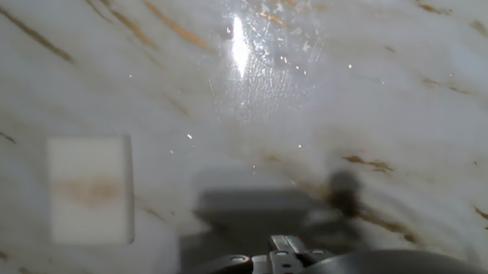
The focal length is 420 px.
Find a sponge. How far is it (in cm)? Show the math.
Pixel: (91, 164)
Edge pixels: (89, 137), (93, 245)
Size in pixels = sqrt((93 - 89)**2 + (245 - 137)**2) = 108 px
True size ~ 9.5 cm
Depth = focal length * true size / size in pixels = 420 * 9.5 / 108 = 36.9 cm
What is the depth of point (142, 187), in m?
0.39
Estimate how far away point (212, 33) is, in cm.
37.6
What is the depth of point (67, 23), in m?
0.38
